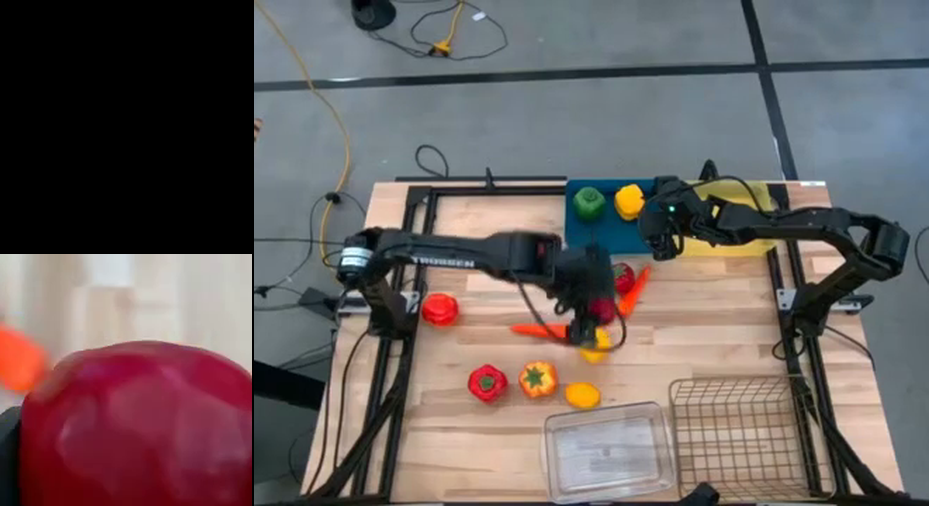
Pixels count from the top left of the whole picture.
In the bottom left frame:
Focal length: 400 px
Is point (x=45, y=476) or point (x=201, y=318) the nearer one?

point (x=45, y=476)

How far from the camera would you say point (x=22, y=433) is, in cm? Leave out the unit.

9.2

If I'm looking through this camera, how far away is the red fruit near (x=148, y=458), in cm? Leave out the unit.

8.0

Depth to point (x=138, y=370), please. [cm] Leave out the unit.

8.8

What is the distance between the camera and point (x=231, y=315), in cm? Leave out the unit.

31.4

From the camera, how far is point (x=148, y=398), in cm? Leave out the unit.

8.3

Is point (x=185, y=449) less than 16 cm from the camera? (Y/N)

Y

